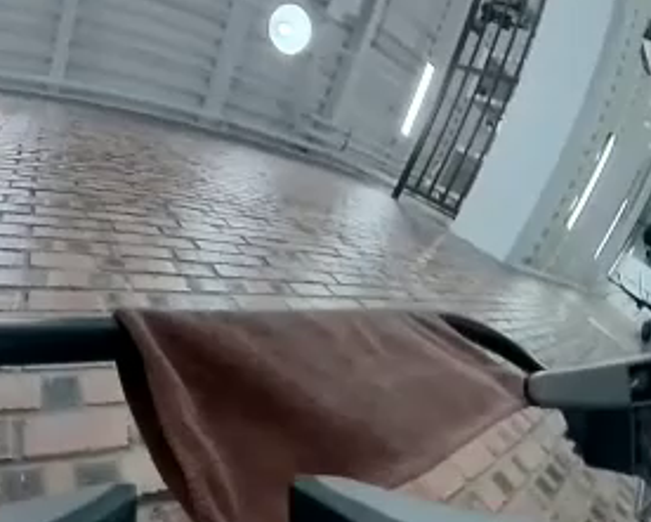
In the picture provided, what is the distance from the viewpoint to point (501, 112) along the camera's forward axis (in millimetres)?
3649

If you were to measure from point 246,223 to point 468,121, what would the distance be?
12.027ft

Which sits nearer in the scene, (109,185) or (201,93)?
(109,185)

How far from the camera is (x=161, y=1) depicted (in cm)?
334.9

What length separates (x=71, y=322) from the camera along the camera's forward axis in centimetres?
15.0

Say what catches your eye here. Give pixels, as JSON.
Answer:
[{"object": "cloth", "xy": [291, 395]}]

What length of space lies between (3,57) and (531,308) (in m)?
4.92

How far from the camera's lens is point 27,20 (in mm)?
2456

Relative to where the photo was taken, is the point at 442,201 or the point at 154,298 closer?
the point at 154,298

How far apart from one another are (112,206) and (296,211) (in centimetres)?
85.4

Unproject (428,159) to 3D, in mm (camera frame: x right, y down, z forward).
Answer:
(1192, -1154, 4182)

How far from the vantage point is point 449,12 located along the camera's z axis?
5.68 meters

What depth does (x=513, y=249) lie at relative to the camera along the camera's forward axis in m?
3.34

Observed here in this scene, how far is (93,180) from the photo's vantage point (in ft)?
3.01

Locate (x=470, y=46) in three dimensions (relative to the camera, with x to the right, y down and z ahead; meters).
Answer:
(1.737, -2.411, 3.879)

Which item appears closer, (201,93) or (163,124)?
(163,124)

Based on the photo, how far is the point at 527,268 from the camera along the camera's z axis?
12.983ft

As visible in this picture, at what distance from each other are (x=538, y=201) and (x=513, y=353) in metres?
3.35
